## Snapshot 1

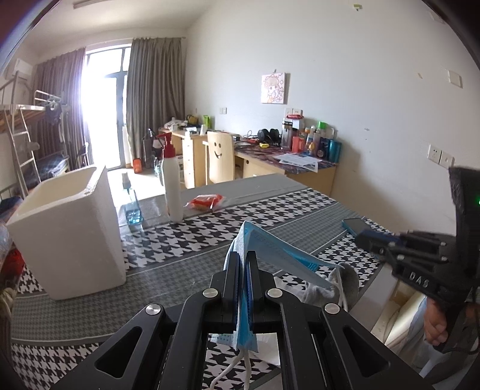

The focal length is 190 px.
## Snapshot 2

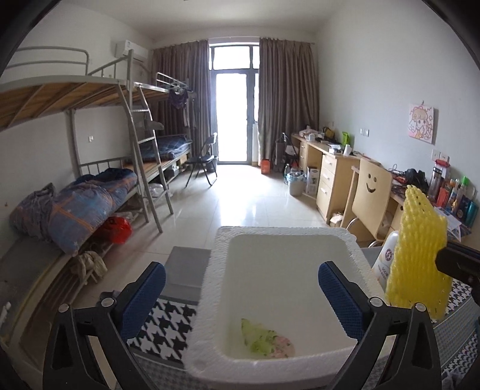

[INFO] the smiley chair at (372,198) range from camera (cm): 97
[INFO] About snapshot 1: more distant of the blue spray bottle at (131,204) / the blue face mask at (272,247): blue spray bottle
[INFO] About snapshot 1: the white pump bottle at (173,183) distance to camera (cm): 36
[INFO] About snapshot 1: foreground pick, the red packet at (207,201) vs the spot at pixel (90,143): red packet at (207,201)
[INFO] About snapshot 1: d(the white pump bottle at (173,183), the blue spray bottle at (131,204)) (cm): 12
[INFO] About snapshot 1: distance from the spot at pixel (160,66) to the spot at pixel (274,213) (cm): 384
